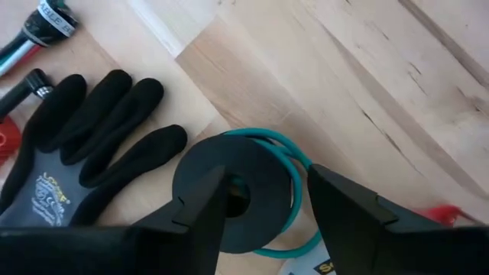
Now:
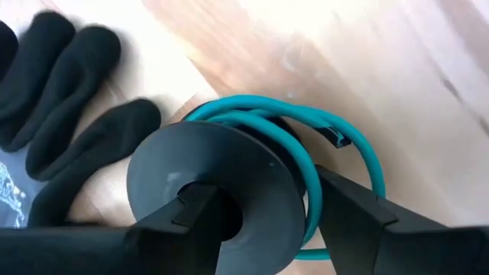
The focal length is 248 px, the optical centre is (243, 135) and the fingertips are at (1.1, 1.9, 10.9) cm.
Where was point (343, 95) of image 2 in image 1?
[307, 123]
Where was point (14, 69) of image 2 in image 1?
[85, 105]
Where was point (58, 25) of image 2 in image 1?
[122, 77]
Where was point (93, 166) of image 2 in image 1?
[135, 173]
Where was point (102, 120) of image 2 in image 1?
[147, 139]
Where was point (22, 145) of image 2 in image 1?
[80, 159]
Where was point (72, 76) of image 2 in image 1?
[127, 111]
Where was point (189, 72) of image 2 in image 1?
[208, 108]
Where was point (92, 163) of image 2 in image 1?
[134, 170]
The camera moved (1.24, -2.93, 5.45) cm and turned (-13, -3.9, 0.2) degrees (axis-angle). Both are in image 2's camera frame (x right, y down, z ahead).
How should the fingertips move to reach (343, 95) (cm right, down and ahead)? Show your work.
In image 1: (307, 123)
Lens distortion: small
Without the rotation = (307, 123) rotated by (13, 3.9, -0.2) degrees = (328, 64)
Shift in y = 64 - 95 = -31 px
Pixels from centre = 64 - 135 = -71 px
Depth = (focal length · move down - pixels from centre · move ahead) / shift = (248 · (-2.93) - (-71) · 5.45) / (-31) = (-726.64 - (-386.95)) / (-31) = -339.69 / (-31) = 11.0 cm
Right of the camera = (x - centre x) · depth / focal length = (343 - 243) · 11.0 / 248 = 4.4 cm
Down from the camera = (y - centre y) · depth / focal length = (95 - 135) · 11.0 / 248 = -1.8 cm
Offset = (right, down, depth) - fingertips = (4.4, -1.8, 11.0) - (1.1, 1.9, 10.9) = (3.3, -3.7, 0.1) cm
Would closing now pinch that exact spot? no
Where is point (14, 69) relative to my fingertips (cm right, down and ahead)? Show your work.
In image 1: (85, 105)
Lens distortion: small
Without the rotation = (85, 105) rotated by (13, 3.9, -0.2) degrees = (100, 48)
Shift in x = 100 - 14 = 86 px
Pixels from centre = 100 - 243 = -143 px
Depth = (focal length · move right - pixels from centre · move ahead) / shift = (248 · 1.24 - (-143) · 5.45) / 86 = (307.52 - (-779.35)) / 86 = 1086.87 / 86 = 12.6 cm
Right of the camera ≈ -11.8 cm
Down from the camera ≈ -3.4 cm
Offset = (right, down, depth) - fingertips = (-11.8, -3.4, 12.6) - (1.1, 1.9, 10.9) = (-12.9, -5.3, 1.7) cm
Would closing now pinch that exact spot? no
